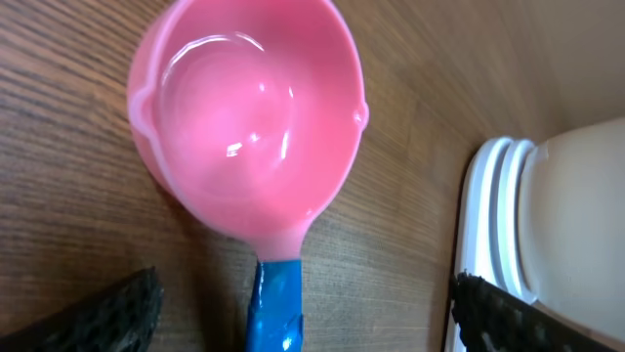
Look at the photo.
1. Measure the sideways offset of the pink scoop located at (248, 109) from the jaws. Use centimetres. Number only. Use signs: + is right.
-2.3
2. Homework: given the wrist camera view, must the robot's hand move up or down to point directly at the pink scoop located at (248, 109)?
up
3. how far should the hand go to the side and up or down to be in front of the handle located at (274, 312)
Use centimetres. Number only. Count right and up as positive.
[-1.0, -0.5]
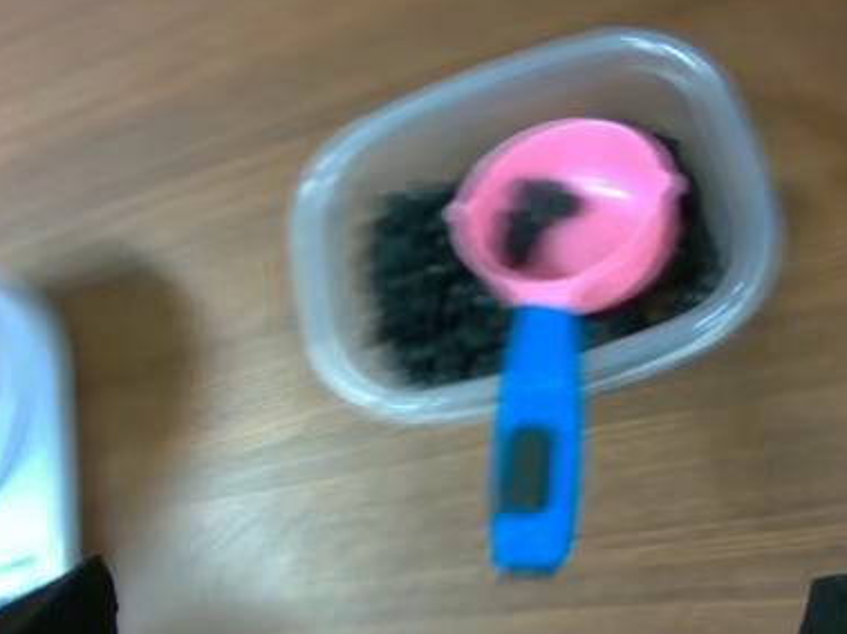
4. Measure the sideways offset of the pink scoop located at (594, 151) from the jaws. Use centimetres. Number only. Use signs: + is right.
+4.5
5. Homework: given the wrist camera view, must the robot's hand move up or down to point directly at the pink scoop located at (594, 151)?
up
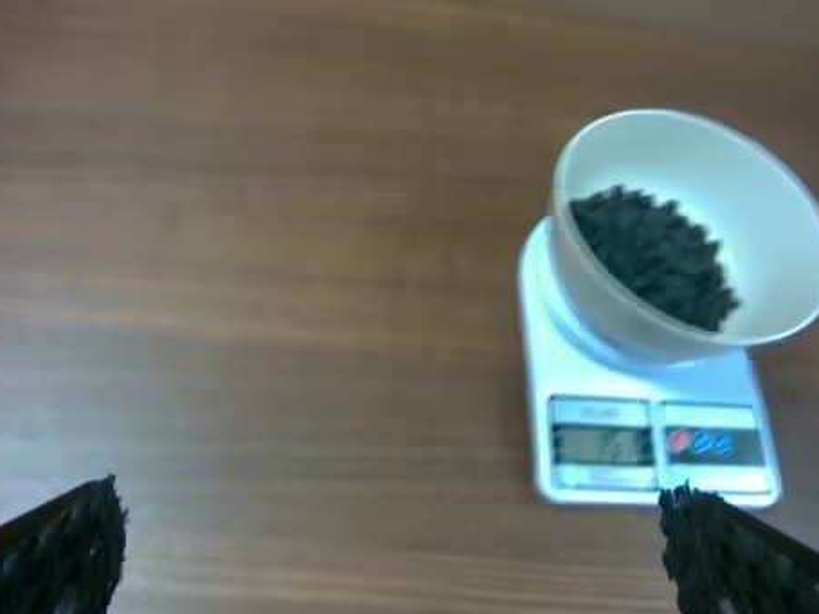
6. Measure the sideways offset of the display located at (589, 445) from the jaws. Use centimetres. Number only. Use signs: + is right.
+10.8
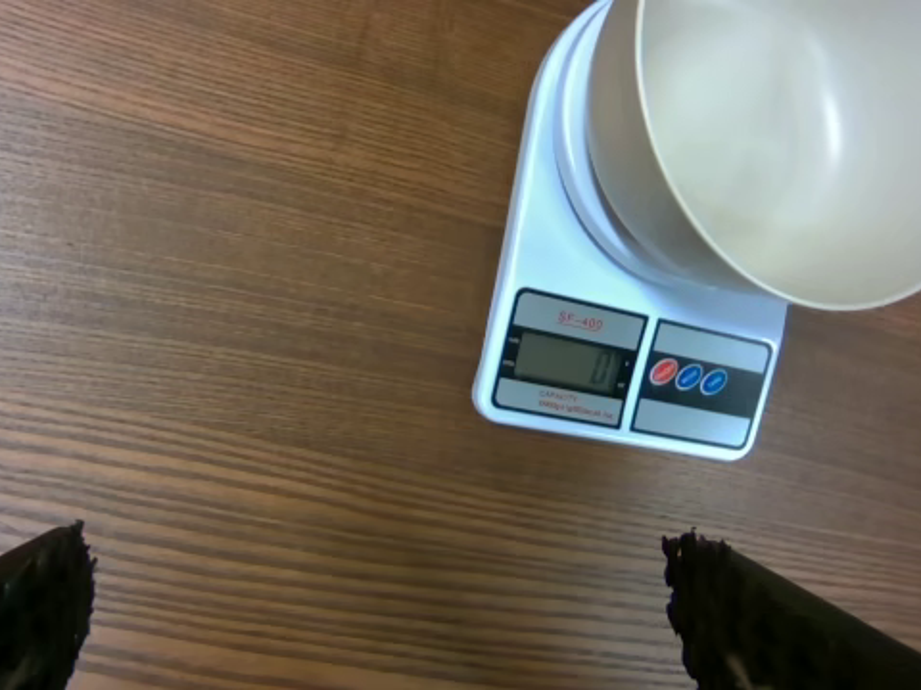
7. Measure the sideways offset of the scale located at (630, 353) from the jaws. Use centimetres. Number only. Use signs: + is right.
+11.0
